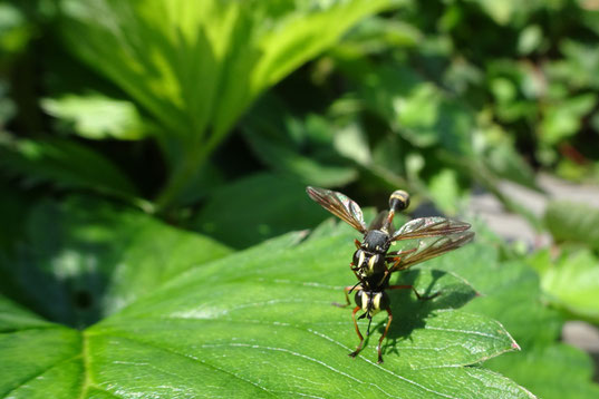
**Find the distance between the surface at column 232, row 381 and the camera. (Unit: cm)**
5.6 centimetres

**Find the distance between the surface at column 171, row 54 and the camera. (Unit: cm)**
8.8 centimetres

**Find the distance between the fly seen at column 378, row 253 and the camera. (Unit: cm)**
6.2 centimetres

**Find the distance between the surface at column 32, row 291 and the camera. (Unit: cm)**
8.8 centimetres

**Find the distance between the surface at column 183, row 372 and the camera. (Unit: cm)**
5.7 centimetres

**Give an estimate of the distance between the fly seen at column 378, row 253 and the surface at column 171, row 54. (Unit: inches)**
1.5 inches

